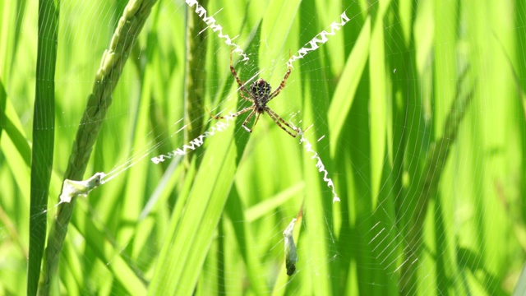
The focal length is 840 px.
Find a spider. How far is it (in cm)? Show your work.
Pixel: (260, 101)
Endpoints: (230, 70), (297, 133)
Size in pixels = sqrt((297 - 230)**2 + (133 - 70)**2) = 92 px
True size ~ 3.5 cm
Depth = focal length * true size / size in pixels = 840 * 3.5 / 92 = 32.0 cm
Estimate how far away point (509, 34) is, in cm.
28.4
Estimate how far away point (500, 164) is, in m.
0.290
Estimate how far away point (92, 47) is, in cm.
28.4
